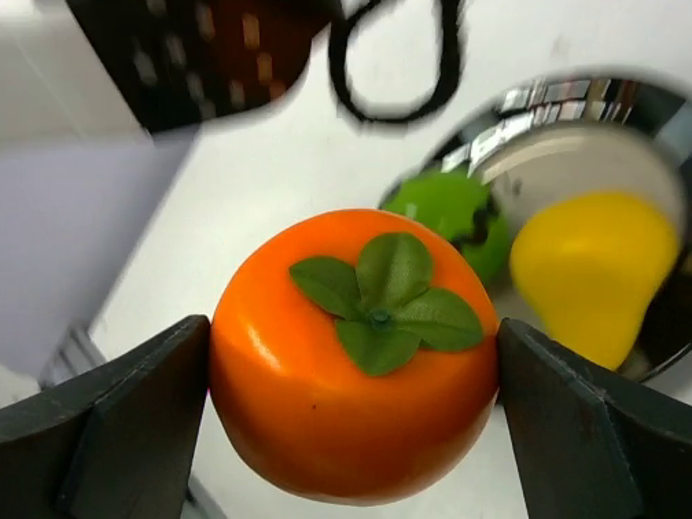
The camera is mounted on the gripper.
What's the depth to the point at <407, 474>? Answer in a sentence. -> The camera is 120 millimeters from the point at <407, 474>.
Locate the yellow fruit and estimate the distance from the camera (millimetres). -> <592, 271>, 254 millimeters
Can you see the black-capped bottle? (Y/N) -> N
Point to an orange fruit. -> <353, 354>
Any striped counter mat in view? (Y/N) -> N
